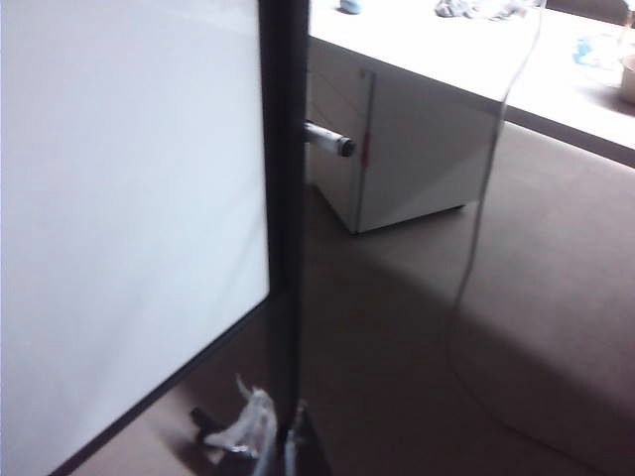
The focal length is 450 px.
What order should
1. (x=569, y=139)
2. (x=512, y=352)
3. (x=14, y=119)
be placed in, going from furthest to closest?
(x=512, y=352), (x=569, y=139), (x=14, y=119)

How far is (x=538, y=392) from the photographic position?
45.01 inches

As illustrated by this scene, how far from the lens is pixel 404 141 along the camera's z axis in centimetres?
137.1

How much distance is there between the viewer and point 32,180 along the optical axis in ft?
0.75

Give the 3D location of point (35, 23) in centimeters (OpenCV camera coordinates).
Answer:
(-12.8, -9.5, 19.8)

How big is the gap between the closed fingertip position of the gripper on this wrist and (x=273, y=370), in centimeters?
53.1

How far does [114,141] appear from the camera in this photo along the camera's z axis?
0.836ft

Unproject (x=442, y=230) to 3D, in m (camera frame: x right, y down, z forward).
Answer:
(0.416, -0.031, 1.613)

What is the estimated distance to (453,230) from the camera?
1.61 metres

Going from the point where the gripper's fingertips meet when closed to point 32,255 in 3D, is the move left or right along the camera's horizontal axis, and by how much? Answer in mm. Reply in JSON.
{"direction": "left", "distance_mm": 149}

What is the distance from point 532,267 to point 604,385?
1.408ft

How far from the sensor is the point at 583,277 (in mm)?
1455

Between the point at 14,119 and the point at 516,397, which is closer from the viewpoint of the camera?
the point at 14,119

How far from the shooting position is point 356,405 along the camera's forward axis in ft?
3.63

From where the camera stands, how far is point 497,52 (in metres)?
0.85

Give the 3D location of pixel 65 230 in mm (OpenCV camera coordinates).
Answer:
(-146, -5, 254)

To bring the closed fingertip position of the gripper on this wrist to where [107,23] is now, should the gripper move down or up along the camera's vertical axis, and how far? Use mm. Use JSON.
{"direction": "up", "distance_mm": 145}

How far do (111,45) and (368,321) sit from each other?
1.15 metres

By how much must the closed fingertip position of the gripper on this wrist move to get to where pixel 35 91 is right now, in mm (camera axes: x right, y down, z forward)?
(-126, -107, 116)

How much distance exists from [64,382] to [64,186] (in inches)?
5.53

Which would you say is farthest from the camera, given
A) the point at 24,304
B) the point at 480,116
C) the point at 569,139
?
the point at 480,116

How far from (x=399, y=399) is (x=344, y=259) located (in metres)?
0.52

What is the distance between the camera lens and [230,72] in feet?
0.99

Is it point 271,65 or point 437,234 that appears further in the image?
point 437,234

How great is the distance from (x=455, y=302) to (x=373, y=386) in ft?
1.27

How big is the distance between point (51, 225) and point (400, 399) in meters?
1.02

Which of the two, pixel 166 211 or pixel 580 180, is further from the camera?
pixel 580 180
